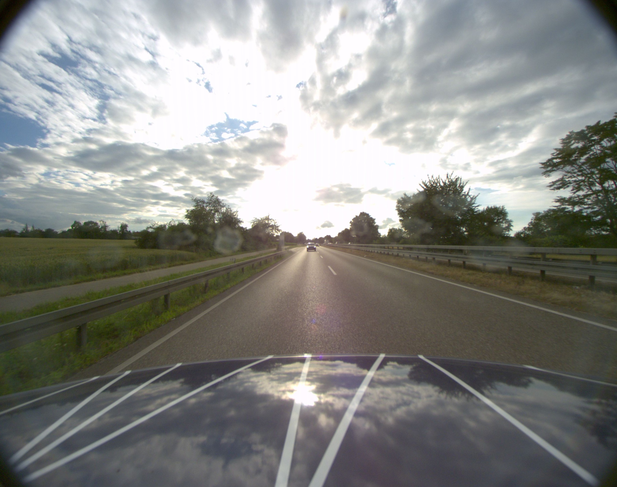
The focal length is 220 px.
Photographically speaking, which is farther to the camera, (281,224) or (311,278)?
(281,224)

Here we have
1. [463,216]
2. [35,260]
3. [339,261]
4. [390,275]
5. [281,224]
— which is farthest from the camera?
[281,224]

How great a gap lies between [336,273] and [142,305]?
8445 mm

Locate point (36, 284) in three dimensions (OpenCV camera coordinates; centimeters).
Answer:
(-1218, 172, 965)

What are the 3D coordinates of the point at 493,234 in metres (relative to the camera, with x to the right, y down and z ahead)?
(39.65, -2.46, 46.75)

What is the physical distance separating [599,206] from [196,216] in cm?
3571

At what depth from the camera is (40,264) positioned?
10.3 m

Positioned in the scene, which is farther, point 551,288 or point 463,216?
point 463,216

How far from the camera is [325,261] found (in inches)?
733

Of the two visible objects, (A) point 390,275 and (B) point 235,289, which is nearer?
(B) point 235,289

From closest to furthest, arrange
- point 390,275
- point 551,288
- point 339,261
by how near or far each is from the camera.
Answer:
point 551,288 < point 390,275 < point 339,261

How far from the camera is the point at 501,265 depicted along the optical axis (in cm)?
922

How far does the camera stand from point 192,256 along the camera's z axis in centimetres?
2185

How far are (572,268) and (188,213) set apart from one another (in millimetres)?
32454

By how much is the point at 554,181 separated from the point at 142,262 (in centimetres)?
3338

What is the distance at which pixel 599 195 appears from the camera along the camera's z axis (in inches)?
578

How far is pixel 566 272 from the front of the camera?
6.87m

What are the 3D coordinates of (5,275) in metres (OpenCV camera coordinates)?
(-12.18, 1.17, 8.67)

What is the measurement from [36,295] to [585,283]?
20.3 m

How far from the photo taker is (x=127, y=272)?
13396 millimetres

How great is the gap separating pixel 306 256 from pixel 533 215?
82.5m

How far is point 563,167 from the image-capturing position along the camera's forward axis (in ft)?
61.0

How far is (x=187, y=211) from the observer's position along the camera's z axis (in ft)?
96.6
